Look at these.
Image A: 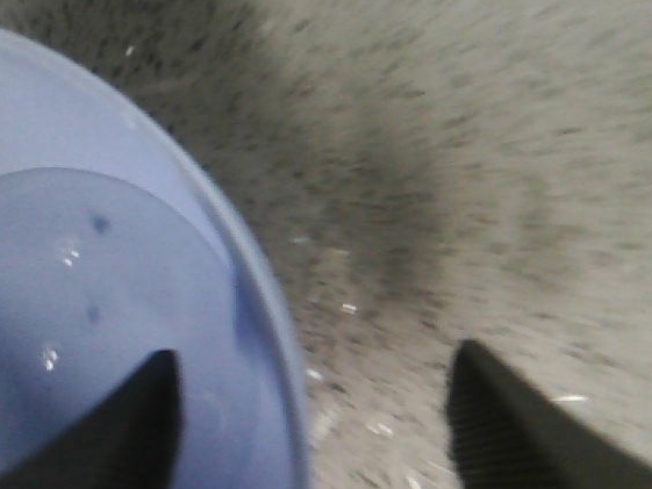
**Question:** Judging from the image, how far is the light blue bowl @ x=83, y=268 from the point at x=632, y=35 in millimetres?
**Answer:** 157 millimetres

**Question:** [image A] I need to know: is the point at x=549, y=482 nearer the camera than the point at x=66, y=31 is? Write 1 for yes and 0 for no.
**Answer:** 1

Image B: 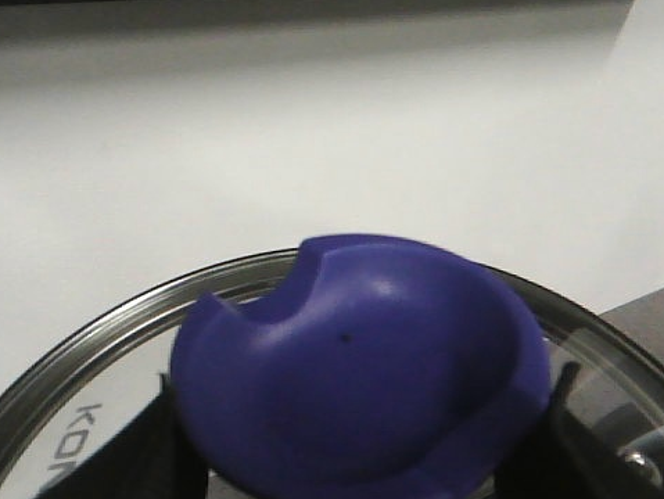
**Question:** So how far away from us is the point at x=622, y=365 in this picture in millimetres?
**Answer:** 179 millimetres

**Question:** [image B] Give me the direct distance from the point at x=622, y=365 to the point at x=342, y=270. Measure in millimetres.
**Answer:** 96 millimetres

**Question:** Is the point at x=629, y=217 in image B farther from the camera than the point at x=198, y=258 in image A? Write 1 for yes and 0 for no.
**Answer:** 1

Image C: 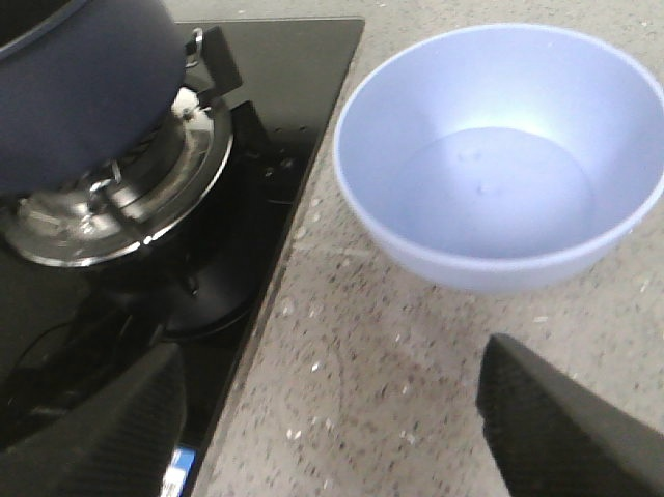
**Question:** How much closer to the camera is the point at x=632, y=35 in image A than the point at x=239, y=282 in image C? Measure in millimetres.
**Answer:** 149 millimetres

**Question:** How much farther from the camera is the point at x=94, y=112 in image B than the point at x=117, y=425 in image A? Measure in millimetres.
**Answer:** 220 millimetres

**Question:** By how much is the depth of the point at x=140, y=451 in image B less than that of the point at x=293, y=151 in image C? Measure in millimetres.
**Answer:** 261 millimetres

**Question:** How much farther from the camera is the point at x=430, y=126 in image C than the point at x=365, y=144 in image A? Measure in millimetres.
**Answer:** 141 millimetres

